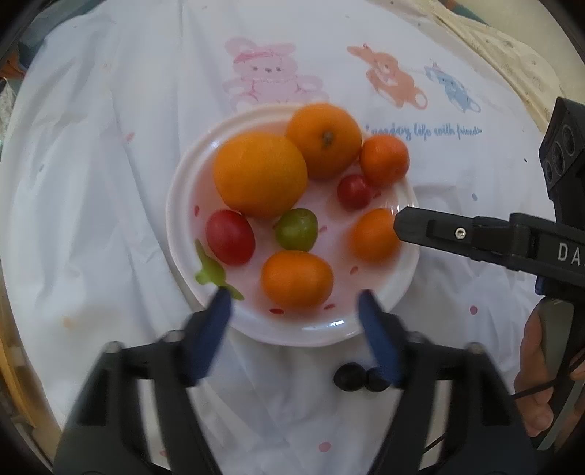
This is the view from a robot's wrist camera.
The camera is separated from pixel column 275, row 102 by 7.9 in.
Pixel column 288, row 206 appears at a camera distance of 5.8 in.
Taking depth into account, pixel column 251, row 376 and pixel column 288, row 206 are 4.7 in apart.
Measured from the camera, pixel column 316, row 231 is 6.2 in away.
From the lens, pixel column 331, row 263 is about 6.8 in away.
Depth-wise, of pixel column 251, row 376 and pixel column 413, row 88, the nearer is pixel column 251, row 376.
The camera is separated from pixel column 234, row 292 by 5.5 in.
The direct distance between pixel column 234, row 292 and pixel column 275, row 102 works out to 7.2 in.
